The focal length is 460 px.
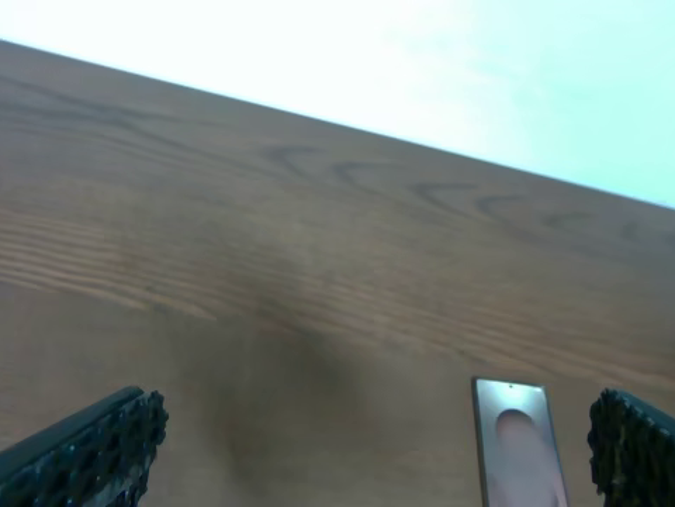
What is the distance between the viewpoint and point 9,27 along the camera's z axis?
62.4cm

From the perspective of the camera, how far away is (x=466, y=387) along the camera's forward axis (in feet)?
1.451

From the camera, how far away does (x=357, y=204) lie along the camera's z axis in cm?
57.6

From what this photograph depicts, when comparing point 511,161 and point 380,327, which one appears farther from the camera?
point 511,161

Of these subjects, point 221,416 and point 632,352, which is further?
point 632,352

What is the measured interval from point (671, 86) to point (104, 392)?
2.439ft

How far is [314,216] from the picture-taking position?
1.804 ft

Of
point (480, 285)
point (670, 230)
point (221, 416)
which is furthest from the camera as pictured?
point (670, 230)

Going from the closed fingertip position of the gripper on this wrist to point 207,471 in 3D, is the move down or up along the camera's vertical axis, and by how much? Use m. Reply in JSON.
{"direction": "down", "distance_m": 0.132}

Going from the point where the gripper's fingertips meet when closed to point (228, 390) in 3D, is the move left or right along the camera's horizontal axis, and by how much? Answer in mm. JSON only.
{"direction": "left", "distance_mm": 100}

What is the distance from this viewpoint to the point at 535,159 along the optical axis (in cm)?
68.3

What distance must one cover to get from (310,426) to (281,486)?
0.171 feet

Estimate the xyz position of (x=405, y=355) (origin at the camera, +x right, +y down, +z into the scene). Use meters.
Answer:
(0.069, 0.102, 0.453)

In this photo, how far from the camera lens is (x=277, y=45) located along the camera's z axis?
59.9 centimetres

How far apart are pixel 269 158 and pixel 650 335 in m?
0.531

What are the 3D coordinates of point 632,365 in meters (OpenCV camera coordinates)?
(0.343, 0.131, 0.501)

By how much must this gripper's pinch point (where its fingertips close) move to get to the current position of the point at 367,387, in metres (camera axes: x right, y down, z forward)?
(0.021, 0.091, 0.328)

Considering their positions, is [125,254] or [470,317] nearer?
[125,254]

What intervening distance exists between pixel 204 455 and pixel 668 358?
20.80 inches

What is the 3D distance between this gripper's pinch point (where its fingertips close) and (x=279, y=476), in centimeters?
30.7

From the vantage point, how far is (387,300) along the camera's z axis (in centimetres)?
49.1

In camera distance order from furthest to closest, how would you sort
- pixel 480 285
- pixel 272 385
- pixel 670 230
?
pixel 670 230 > pixel 480 285 > pixel 272 385

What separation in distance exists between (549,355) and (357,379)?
0.731ft

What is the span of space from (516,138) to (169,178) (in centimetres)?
48.1

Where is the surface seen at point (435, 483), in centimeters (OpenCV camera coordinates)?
(8.3, 19.5, 37.9)

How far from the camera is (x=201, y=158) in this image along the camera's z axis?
0.571 meters

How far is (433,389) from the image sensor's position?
43.5cm
